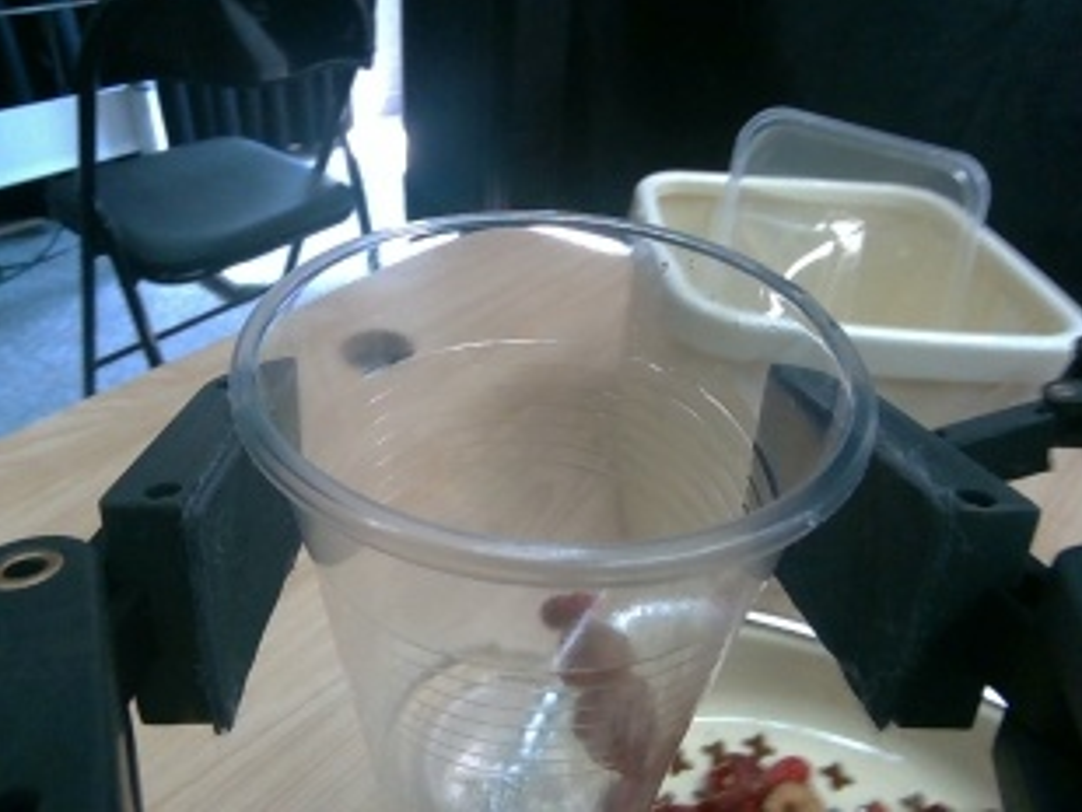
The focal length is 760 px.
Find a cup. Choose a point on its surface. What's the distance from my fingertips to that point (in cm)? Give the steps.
Where the fingertips would meet: pixel (527, 436), depth ≈ 11.2 cm
Cup: pixel (555, 470), depth ≈ 13.9 cm
Ahead = object depth - fingertip depth = 13.9 - 11.2 = 2.7 cm
Right of the fingertips ≈ 0.8 cm
Down from the fingertips ≈ 0.8 cm
Straight-line distance = √(ahead² + right² + down²) = √(2.7² + 0.8² + 0.8²) = 2.9 cm
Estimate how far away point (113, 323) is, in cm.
160.0
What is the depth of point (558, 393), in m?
0.128
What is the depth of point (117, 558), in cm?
7.2
